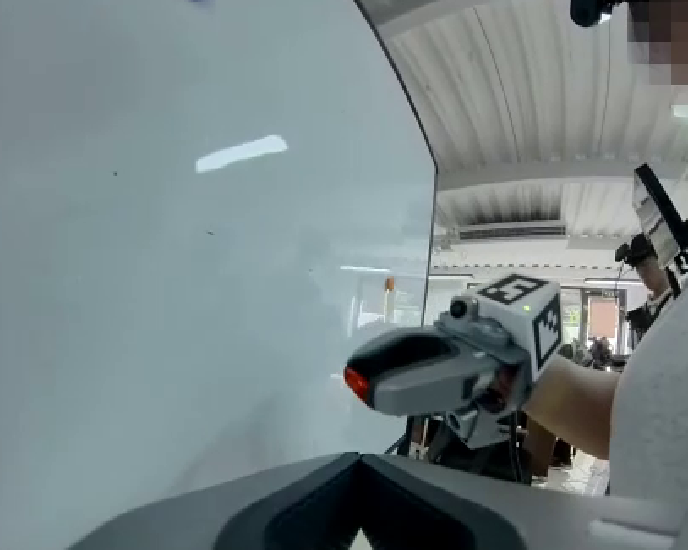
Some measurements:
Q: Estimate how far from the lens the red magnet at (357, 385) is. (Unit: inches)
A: about 6.2 in
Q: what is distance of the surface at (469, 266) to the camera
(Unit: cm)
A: about 487.1 cm
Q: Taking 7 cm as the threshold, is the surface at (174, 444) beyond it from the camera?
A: yes
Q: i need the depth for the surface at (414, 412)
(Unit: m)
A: about 0.151 m
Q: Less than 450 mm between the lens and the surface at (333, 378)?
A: yes
